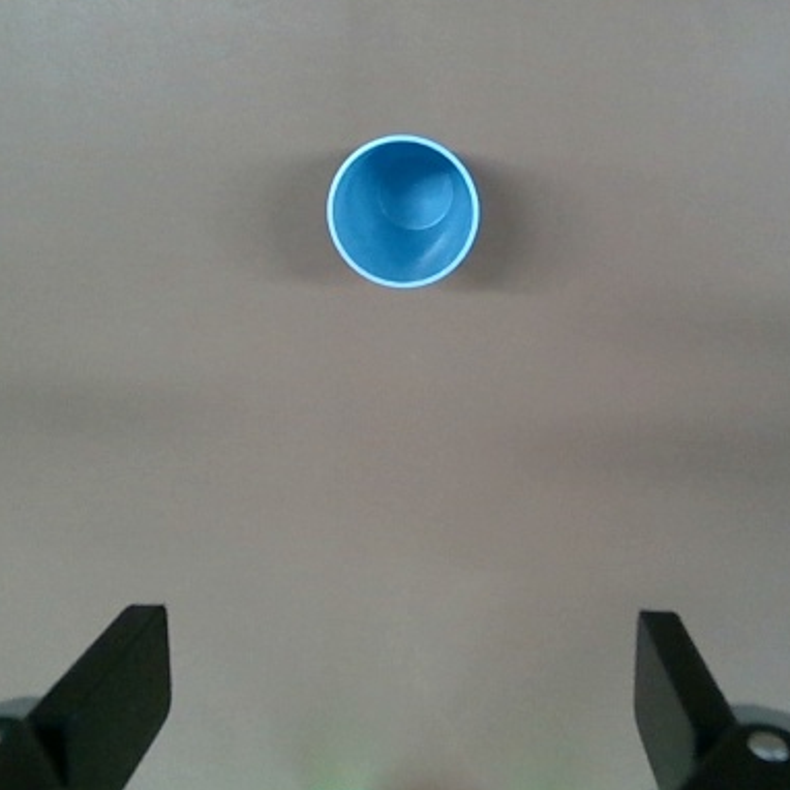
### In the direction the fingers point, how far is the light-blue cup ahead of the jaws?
363 mm

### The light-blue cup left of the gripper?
Yes

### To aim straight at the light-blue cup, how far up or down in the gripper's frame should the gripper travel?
106 mm up

